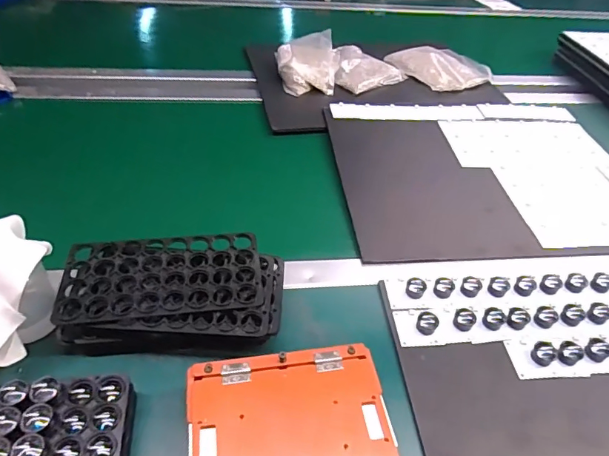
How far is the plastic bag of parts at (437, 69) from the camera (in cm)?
91.0
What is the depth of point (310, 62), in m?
0.838
